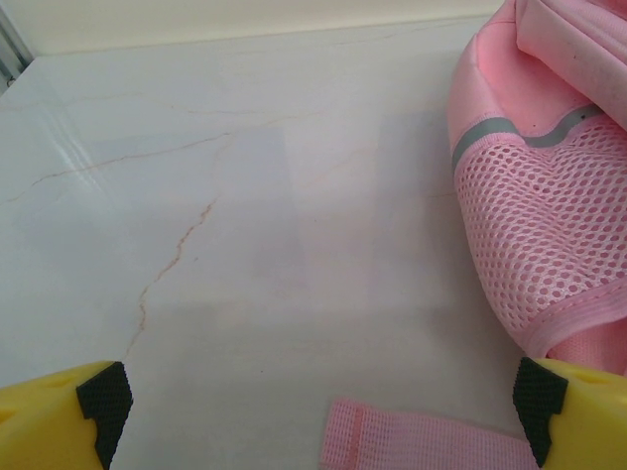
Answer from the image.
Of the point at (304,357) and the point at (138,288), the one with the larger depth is the point at (138,288).
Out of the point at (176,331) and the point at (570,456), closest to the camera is the point at (570,456).
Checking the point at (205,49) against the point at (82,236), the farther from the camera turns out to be the point at (205,49).
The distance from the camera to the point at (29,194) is 24.9 cm.
